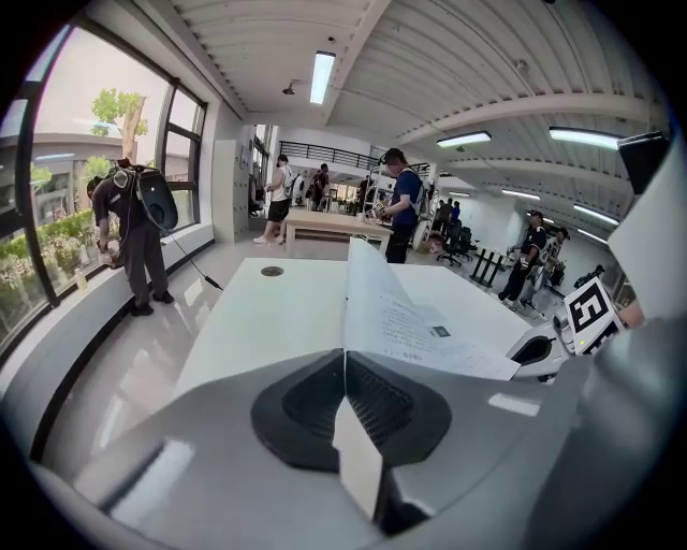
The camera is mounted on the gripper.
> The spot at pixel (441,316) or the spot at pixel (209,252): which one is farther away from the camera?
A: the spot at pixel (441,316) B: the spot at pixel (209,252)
B
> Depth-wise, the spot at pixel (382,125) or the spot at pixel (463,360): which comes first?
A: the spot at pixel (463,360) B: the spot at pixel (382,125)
A
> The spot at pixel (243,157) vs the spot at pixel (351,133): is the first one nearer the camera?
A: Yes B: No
A
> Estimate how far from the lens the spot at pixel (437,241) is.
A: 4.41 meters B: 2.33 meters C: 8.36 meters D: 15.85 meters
A
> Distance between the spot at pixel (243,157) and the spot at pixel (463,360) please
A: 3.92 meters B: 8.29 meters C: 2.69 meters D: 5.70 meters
A
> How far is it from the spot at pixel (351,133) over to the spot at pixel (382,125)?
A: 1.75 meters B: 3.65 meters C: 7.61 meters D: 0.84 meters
D
